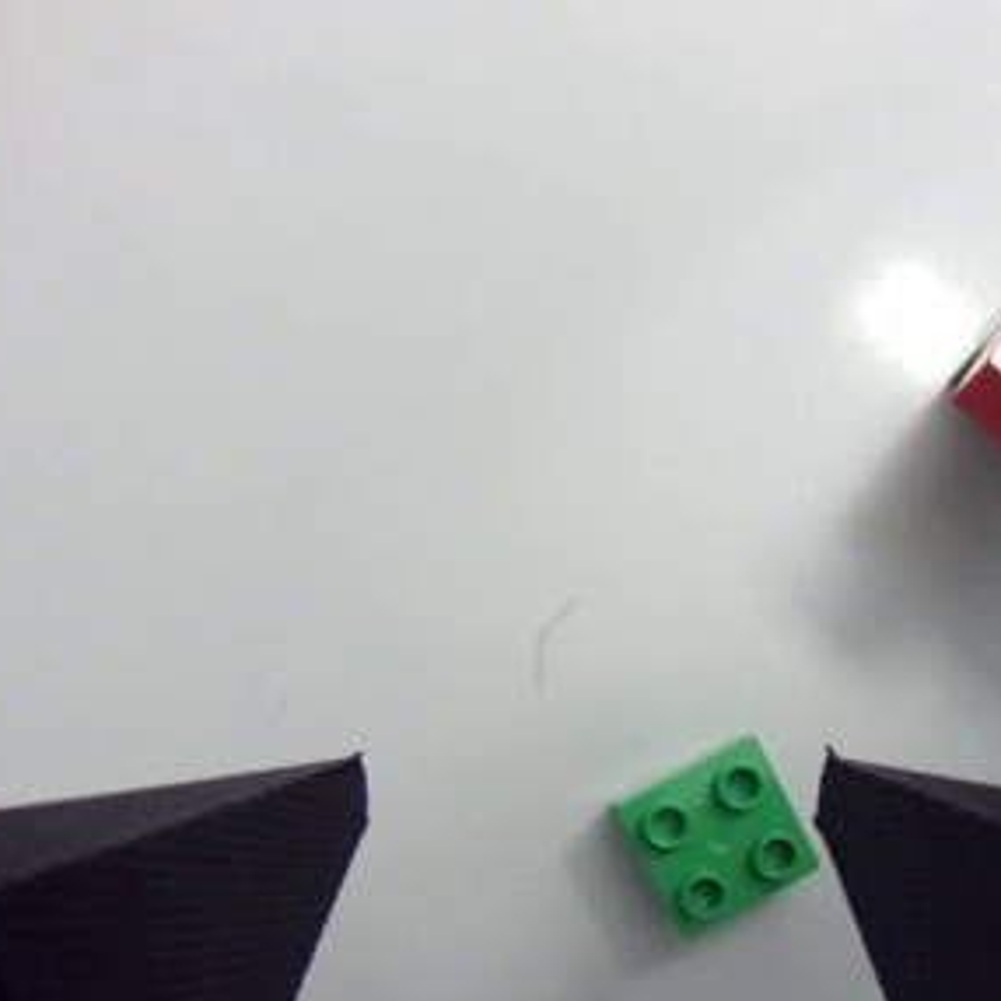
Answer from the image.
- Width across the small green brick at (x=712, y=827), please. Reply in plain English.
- 3.0 cm or so.
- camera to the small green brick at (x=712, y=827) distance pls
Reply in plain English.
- About 14.9 cm.
